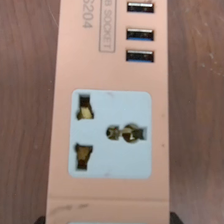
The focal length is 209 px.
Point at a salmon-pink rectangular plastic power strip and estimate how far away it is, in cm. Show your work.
Position in the image: (109, 65)
Opposite edges: (52, 118), (168, 118)
Size in pixels = 168 - 52 = 116 px
Physical size ≈ 4.2 cm
Depth = focal length * physical size / size in pixels = 209 * 4.2 / 116 = 7.6 cm
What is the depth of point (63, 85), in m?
0.077
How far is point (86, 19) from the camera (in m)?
0.082
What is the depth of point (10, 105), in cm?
11.5
